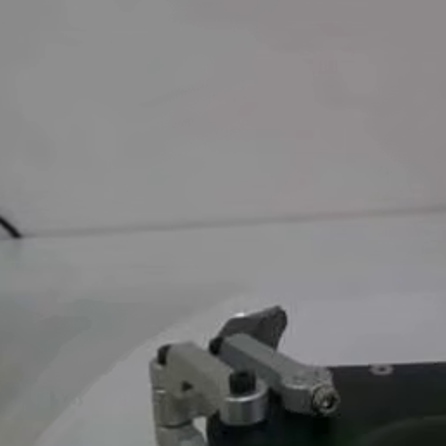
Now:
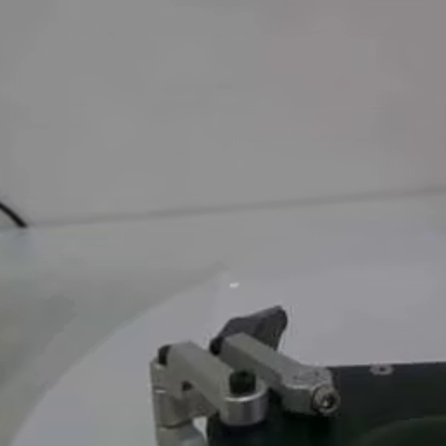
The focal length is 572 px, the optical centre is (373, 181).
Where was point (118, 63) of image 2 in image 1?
[119, 75]
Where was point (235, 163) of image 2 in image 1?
[236, 178]
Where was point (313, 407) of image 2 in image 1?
on the gripper
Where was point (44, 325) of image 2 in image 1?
[40, 348]
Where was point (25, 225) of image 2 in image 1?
[19, 236]
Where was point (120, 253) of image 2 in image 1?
[117, 269]
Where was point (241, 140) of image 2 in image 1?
[242, 156]
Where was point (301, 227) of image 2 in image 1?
[302, 246]
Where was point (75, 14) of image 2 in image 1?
[76, 25]
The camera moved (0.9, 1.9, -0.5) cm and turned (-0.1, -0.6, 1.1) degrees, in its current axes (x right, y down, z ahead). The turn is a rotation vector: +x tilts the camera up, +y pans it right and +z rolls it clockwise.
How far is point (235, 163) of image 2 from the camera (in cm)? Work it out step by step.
In image 1: (236, 178)
Lens distortion: small
With the camera's turn undone = (236, 178) rotated by (0.1, 0.6, -1.1) degrees = (242, 180)
Shift in y = 180 - 163 = 17 px
Pixels from centre = 180 - 181 = -1 px
Depth = (focal length · move down - pixels from centre · move ahead) / shift = (572 · 1.9 - (-1) · (-0.5)) / 17 = (1086.8 - 0.5) / 17 = 1086.3 / 17 = 63.9 cm
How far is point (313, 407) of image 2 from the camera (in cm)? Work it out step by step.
In image 1: it moves with the camera, so can't triangulate
Depth ≈ 14.2 cm
